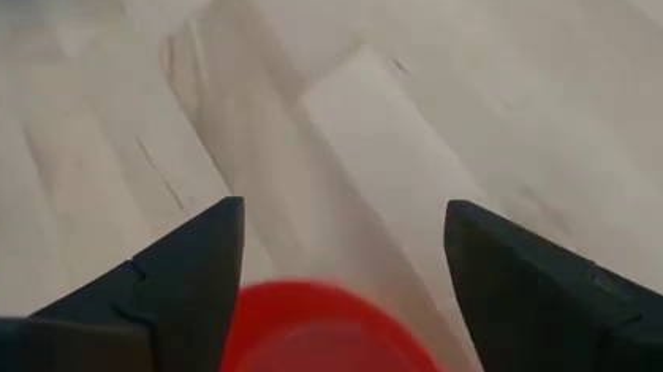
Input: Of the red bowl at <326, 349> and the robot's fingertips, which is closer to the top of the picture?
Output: the robot's fingertips
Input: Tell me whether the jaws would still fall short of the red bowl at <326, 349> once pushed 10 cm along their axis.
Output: no
